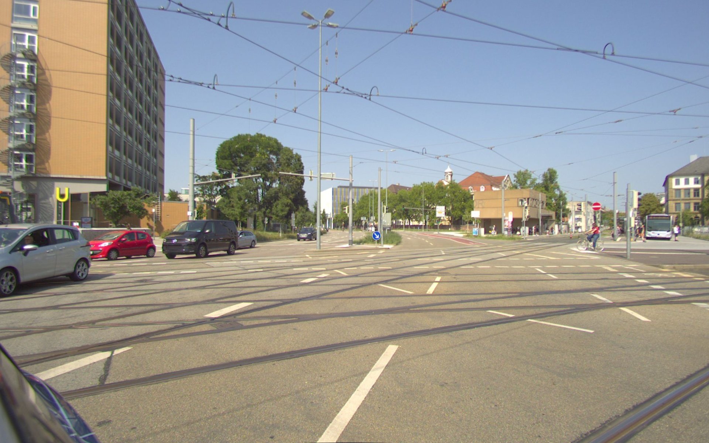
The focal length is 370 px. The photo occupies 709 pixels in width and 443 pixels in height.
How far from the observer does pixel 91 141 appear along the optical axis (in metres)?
47.4

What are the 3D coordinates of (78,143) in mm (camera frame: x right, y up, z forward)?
(-34475, 9466, 46868)

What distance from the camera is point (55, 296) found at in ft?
25.0

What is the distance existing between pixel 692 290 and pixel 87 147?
189 feet

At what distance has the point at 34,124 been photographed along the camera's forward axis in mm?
45589

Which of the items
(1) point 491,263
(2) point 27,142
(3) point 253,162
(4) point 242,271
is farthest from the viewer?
(3) point 253,162

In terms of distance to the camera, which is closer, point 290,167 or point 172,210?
point 172,210

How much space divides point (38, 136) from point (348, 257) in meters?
48.9

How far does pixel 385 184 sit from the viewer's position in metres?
52.2

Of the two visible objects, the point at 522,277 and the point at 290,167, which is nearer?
the point at 522,277

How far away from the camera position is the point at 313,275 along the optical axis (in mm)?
11042

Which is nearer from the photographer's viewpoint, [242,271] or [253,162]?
[242,271]

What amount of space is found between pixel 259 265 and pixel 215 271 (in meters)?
2.28

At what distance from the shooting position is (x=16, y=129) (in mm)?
48014

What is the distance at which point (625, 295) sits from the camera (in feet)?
25.4

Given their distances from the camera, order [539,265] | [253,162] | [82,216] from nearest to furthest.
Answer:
1. [539,265]
2. [82,216]
3. [253,162]

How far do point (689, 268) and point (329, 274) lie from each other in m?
12.6

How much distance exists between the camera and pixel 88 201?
156 ft

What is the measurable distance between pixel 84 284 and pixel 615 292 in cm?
1263

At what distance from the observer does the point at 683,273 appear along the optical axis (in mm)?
11502

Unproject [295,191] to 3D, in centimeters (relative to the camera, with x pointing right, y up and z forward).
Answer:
(-1019, 526, 7011)

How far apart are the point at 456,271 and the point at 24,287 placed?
1168cm

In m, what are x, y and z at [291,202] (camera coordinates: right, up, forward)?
(-11.79, 3.57, 75.47)
